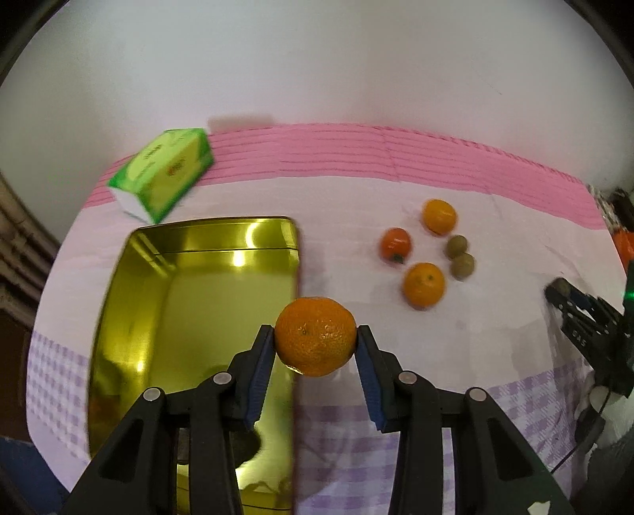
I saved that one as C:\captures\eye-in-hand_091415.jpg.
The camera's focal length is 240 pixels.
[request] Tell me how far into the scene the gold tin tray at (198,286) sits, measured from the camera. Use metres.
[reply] 0.212 meters.
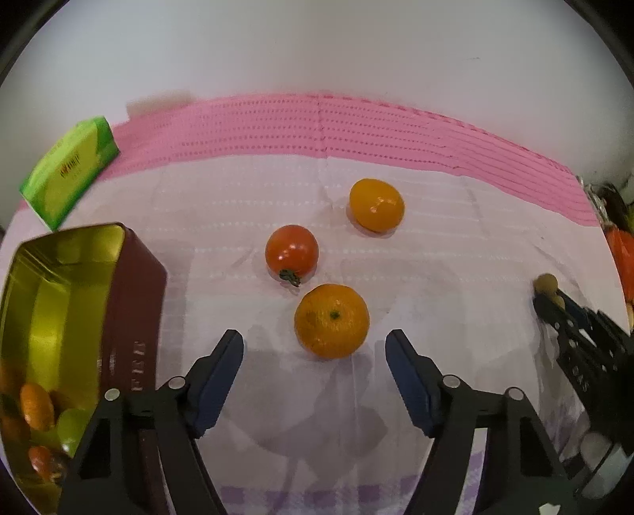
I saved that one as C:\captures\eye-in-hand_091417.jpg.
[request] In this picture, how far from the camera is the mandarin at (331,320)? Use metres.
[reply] 0.109 meters.
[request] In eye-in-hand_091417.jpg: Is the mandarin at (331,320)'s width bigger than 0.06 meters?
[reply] No.
